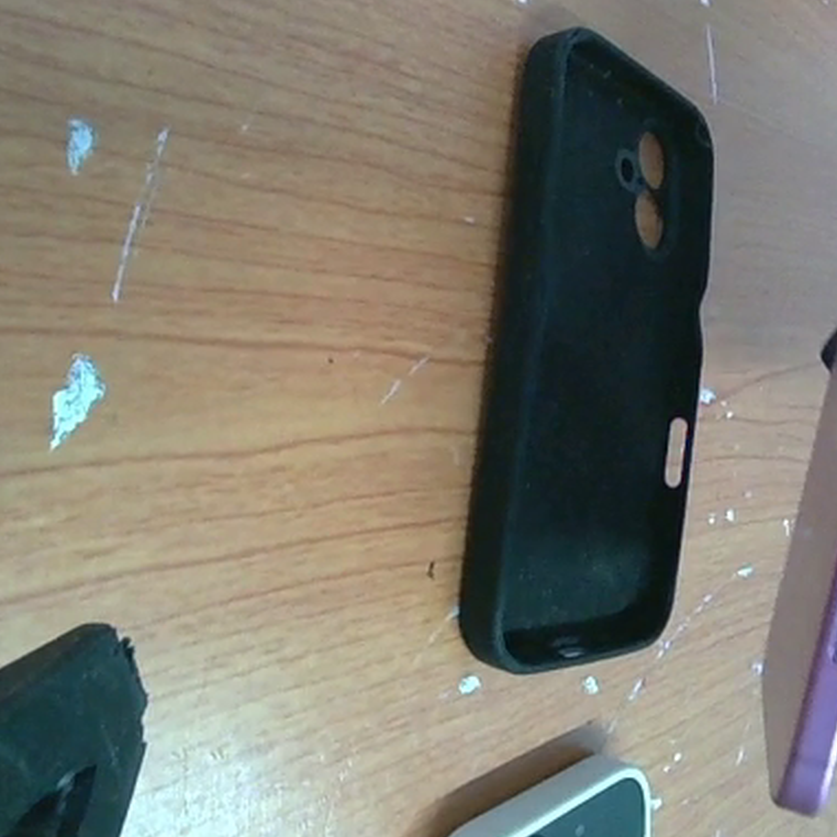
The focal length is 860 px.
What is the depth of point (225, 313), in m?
0.147
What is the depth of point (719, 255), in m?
0.278
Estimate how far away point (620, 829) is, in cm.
21.9
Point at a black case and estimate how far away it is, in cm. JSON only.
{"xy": [598, 343], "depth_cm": 21.9}
